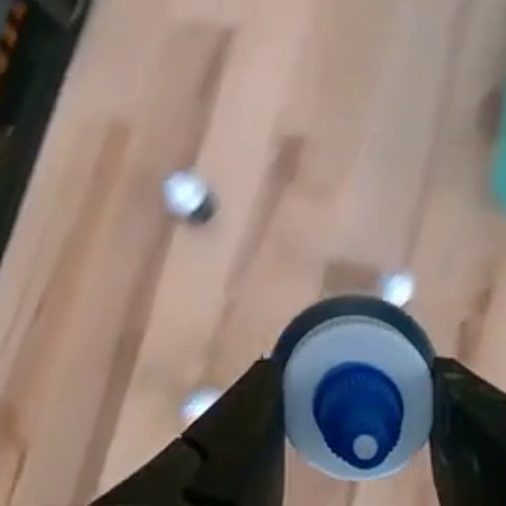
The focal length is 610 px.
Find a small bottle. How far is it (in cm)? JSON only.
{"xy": [191, 204], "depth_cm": 31.8}
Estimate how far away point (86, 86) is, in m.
0.36
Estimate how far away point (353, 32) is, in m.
0.35
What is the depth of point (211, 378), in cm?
32.6
